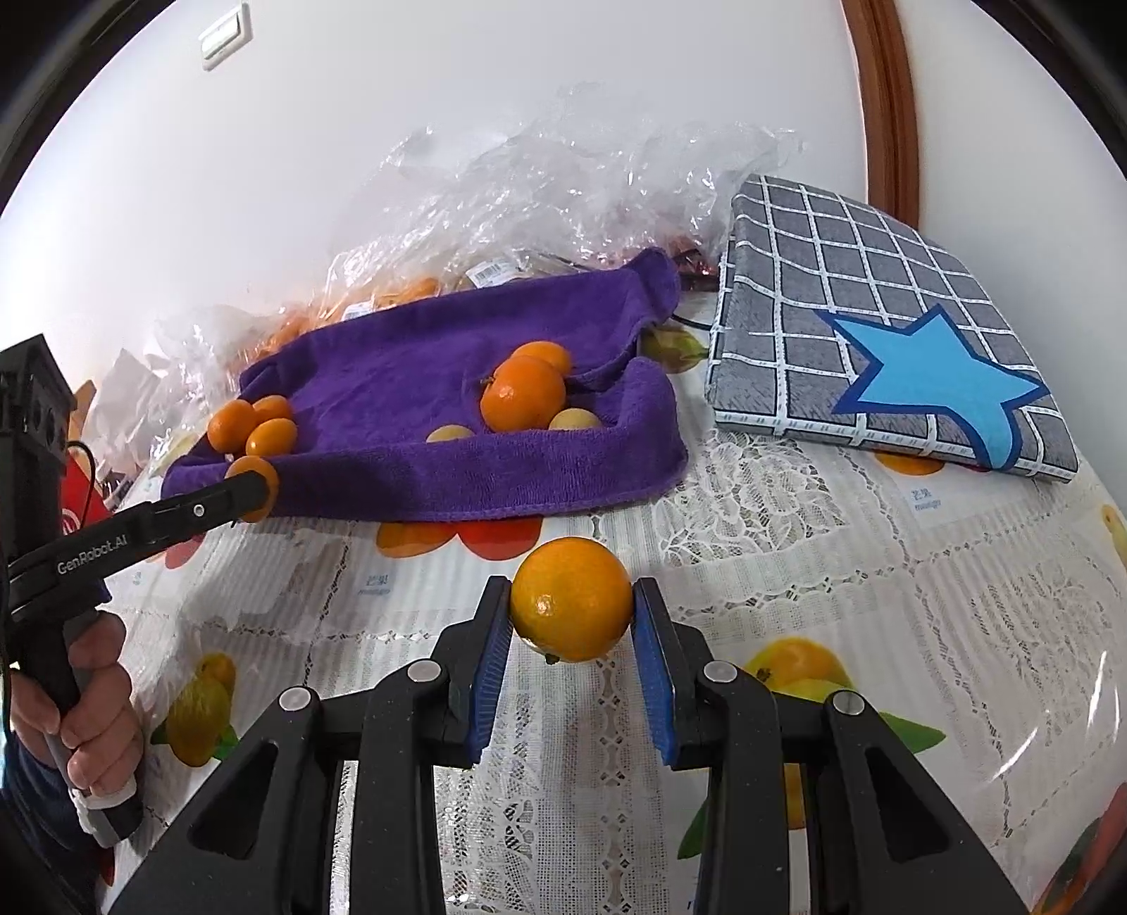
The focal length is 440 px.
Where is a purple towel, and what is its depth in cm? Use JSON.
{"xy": [370, 386], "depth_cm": 30.4}
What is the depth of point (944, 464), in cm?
15.6
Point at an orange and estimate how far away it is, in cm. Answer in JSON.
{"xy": [569, 598], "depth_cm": 10.4}
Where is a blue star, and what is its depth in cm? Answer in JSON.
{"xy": [921, 367], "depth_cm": 18.0}
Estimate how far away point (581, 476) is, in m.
0.167
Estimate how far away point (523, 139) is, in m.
0.362
